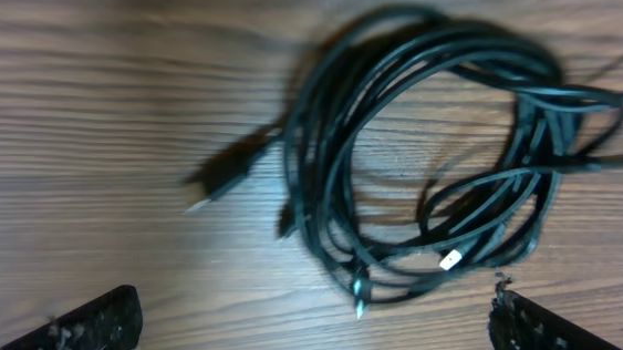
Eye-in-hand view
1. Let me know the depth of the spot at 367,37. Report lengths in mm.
149 mm
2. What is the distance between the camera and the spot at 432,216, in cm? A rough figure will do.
20 cm
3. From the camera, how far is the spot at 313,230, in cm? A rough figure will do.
19 cm
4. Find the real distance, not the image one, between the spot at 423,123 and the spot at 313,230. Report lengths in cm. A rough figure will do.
8 cm
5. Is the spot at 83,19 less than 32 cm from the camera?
yes
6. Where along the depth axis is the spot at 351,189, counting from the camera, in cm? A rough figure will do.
19 cm
